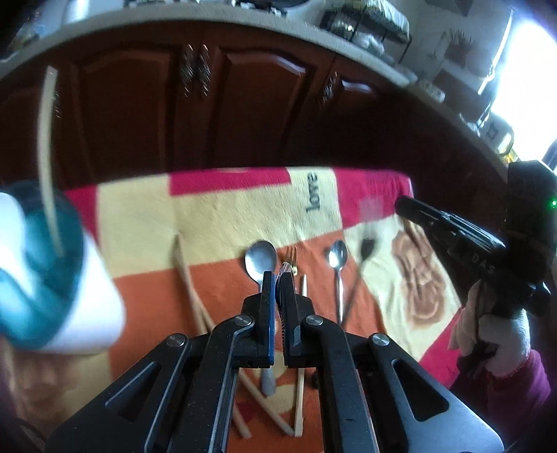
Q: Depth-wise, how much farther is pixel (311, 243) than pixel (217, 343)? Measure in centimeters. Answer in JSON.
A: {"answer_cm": 23.4}
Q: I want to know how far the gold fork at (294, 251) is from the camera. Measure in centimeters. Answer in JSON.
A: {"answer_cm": 28.5}
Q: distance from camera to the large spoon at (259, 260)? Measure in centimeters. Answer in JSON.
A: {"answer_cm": 25.6}
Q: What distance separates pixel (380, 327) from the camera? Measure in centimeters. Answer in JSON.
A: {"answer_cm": 24.8}
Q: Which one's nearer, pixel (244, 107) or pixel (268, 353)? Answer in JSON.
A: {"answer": "pixel (268, 353)"}
